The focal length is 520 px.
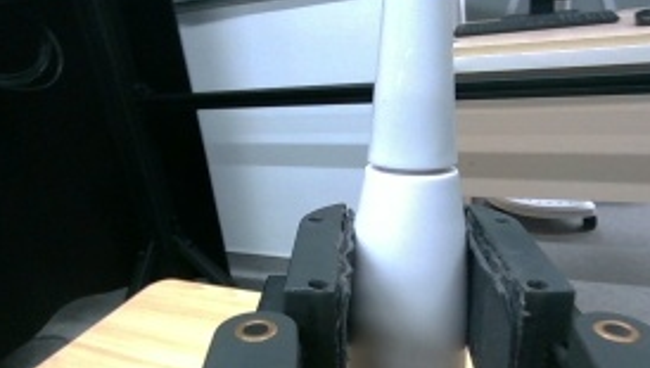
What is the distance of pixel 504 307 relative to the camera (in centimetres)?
7.5

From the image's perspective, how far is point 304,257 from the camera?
8.4cm

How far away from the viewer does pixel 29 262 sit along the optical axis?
4.477 feet

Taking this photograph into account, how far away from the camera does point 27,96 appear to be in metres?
1.325

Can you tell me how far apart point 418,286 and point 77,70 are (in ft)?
4.943

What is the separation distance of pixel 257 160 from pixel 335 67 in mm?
424

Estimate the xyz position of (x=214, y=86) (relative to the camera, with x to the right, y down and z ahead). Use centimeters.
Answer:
(-33.1, -29.3, 161.5)

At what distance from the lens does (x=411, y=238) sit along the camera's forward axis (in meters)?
0.089

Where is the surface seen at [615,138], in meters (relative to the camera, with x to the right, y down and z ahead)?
(0.713, -0.111, 1.223)

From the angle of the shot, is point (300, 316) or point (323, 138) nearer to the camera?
point (300, 316)

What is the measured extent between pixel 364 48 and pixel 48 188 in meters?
0.896

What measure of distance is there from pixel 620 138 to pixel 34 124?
4.755ft

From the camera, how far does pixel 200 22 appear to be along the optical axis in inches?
61.52

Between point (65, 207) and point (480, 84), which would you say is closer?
point (480, 84)

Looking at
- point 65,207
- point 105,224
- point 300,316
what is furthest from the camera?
point 105,224

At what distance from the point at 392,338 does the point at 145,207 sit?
1.538m

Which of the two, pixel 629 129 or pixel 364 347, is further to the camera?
pixel 629 129

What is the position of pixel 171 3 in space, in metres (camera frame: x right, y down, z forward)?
(-0.396, -0.469, 1.406)

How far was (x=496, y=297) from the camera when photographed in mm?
78

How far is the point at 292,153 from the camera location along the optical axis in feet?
5.265

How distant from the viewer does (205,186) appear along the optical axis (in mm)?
1552

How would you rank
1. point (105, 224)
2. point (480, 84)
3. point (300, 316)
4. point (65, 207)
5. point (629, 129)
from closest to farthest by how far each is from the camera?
point (300, 316) → point (480, 84) → point (629, 129) → point (65, 207) → point (105, 224)

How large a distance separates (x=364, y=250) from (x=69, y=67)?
1.493 metres
